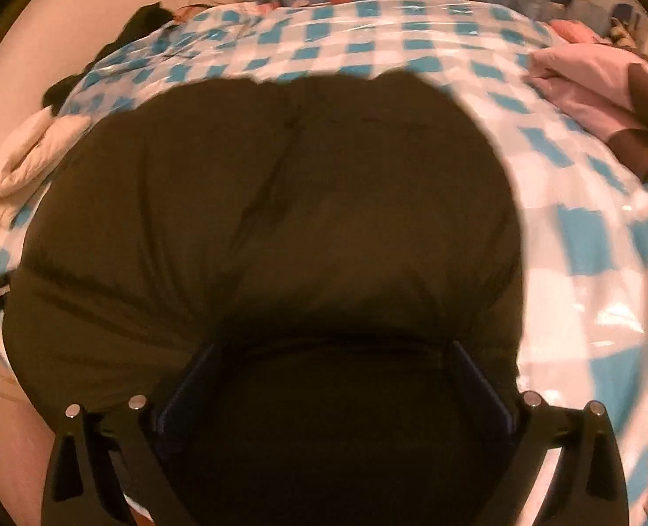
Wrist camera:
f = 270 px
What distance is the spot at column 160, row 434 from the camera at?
The depth is 0.058 m.
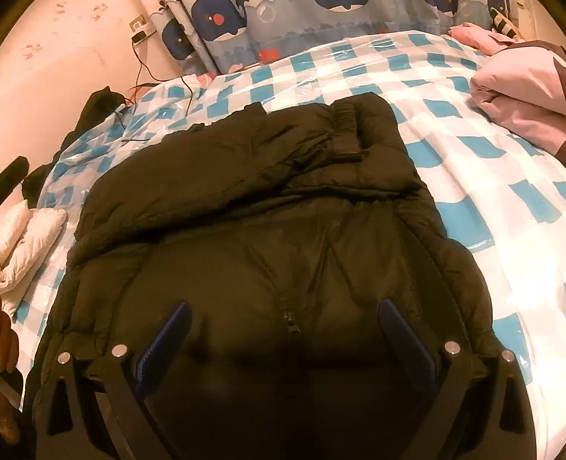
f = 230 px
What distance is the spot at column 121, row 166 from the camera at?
The depth is 0.319 m.
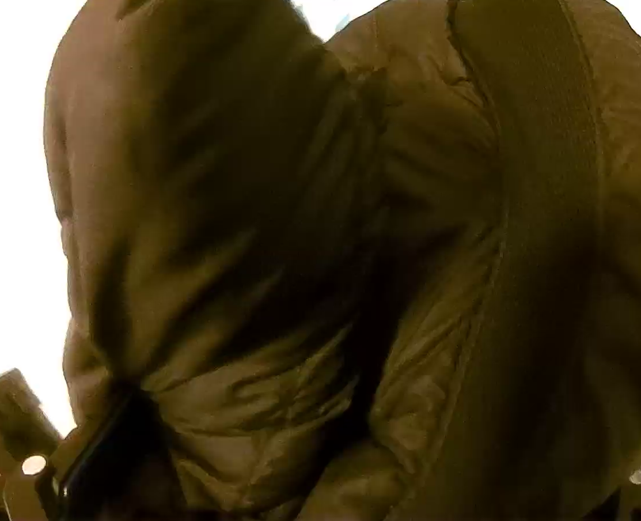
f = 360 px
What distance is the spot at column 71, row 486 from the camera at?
The depth is 0.052 m.
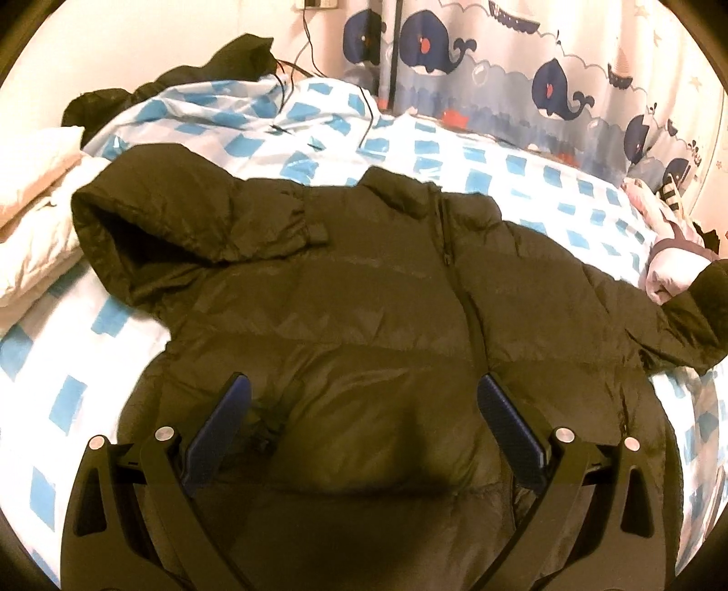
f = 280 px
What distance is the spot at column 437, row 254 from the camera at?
The depth is 0.340 m.
